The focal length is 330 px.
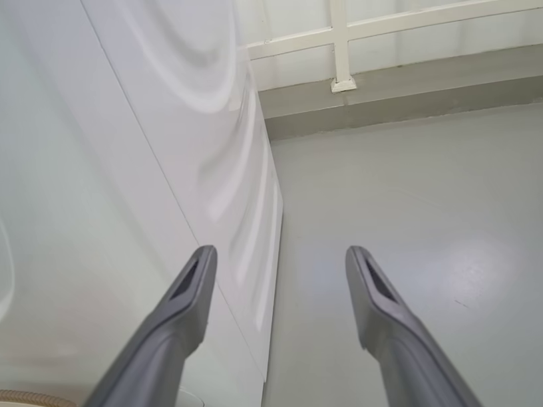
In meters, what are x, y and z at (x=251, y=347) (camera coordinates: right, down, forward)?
(-0.025, 0.175, 0.386)

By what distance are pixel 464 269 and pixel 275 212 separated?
13.58 inches

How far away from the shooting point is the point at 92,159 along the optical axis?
0.18m

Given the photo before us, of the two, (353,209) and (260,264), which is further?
(353,209)

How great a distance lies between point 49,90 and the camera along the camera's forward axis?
155 mm

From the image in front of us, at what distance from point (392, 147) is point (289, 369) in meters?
0.64

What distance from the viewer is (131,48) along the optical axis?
0.730 feet

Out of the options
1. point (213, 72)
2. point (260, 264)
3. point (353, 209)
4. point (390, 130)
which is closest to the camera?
point (213, 72)

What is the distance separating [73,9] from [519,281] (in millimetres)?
609

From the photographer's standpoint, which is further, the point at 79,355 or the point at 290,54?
the point at 290,54

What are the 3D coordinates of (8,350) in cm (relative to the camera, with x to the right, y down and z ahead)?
(-27.2, 15.2, 31.8)

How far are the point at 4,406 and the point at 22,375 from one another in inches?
1.81

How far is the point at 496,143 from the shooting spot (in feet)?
2.57

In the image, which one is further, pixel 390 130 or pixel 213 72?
pixel 390 130

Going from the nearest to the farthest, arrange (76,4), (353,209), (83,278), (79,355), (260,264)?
1. (76,4)
2. (83,278)
3. (79,355)
4. (260,264)
5. (353,209)

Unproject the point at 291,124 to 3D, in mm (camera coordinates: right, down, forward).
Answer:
(55, -235, 1008)

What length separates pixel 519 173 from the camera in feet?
2.24

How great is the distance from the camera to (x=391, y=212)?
671mm

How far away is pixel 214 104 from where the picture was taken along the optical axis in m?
0.37

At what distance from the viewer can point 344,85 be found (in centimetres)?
104.8

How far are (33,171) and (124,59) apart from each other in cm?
8.9

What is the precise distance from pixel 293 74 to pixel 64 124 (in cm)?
105.6

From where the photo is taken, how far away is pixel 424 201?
0.68 metres
